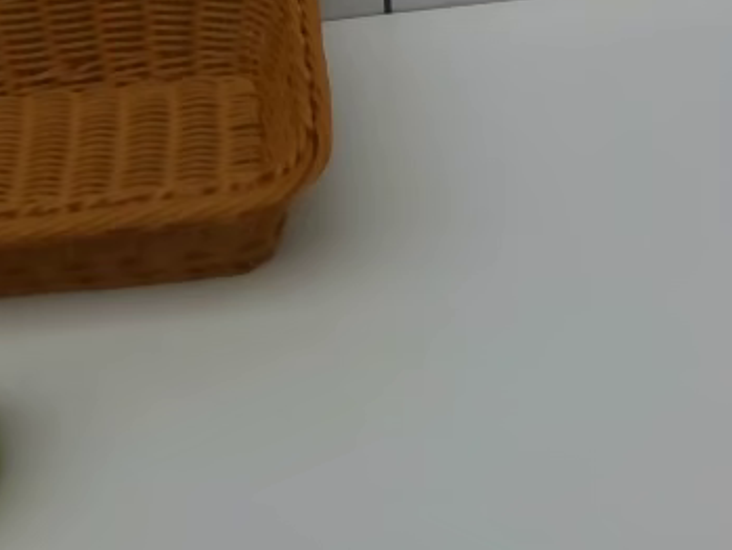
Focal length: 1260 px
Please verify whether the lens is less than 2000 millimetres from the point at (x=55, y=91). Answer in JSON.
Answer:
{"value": true}
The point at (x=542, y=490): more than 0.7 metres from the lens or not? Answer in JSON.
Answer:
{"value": false}
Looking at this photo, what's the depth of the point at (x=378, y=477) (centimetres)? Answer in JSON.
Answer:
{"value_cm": 46.5}
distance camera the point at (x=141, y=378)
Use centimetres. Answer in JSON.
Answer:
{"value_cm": 50.7}
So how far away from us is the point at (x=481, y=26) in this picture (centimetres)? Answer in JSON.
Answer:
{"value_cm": 66.7}
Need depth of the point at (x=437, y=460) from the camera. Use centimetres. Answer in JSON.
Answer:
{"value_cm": 46.9}
